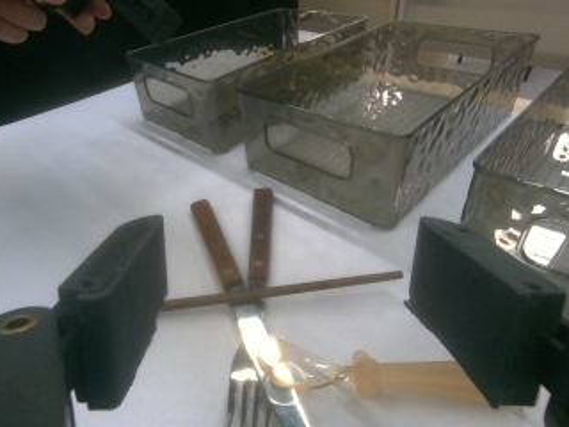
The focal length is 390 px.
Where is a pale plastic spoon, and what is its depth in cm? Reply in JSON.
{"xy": [299, 369], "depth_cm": 20.3}
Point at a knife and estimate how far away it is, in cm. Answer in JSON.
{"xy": [255, 337], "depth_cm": 22.0}
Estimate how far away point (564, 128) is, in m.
0.373
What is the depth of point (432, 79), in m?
0.456
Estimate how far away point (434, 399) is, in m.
0.185
